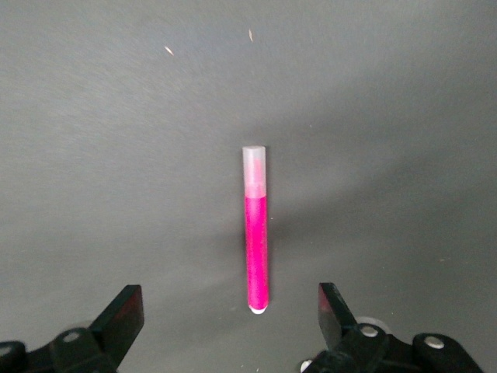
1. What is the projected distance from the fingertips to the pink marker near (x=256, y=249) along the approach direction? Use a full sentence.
The forward distance from the fingertips along the gripper's axis to the pink marker near (x=256, y=249) is 6.3 cm.
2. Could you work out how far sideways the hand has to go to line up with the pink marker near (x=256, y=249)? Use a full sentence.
The sideways correction needed to align the end effector with the pink marker near (x=256, y=249) is 1.5 cm to the right.
